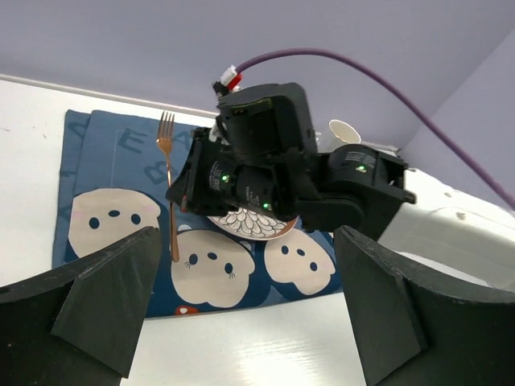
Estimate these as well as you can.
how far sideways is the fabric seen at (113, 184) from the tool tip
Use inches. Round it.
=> Left 9 inches.
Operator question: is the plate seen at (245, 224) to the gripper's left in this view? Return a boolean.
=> True
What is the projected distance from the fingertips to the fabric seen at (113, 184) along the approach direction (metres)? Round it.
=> 0.25 metres.
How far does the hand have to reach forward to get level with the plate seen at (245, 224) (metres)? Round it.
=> 0.23 metres.
